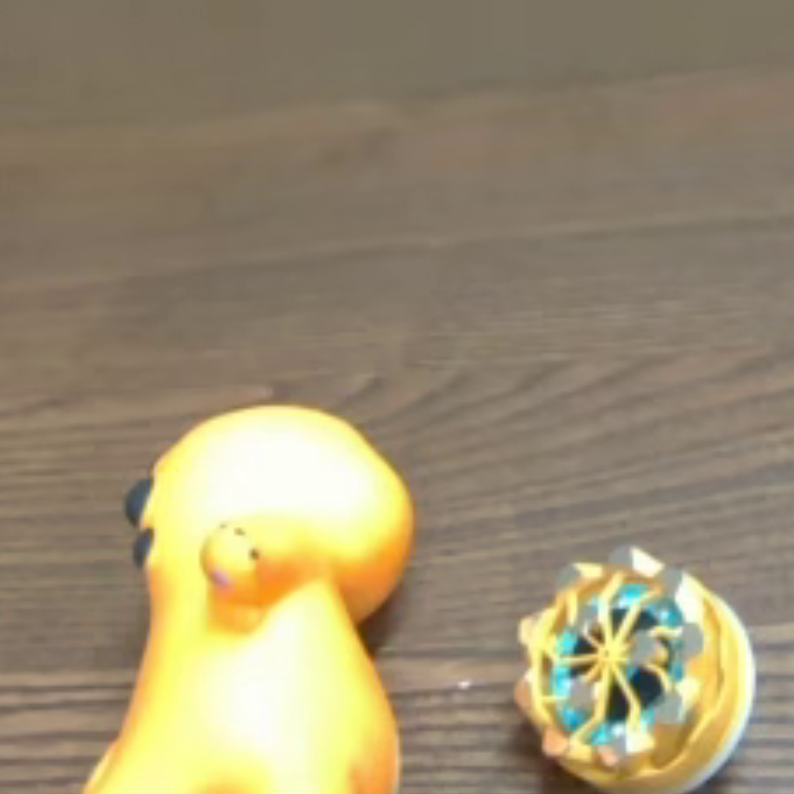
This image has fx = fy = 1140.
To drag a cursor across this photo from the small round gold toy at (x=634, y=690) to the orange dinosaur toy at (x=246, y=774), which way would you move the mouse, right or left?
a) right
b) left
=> b) left
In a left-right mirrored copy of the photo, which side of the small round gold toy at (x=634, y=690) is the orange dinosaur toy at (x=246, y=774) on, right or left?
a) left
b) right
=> b) right
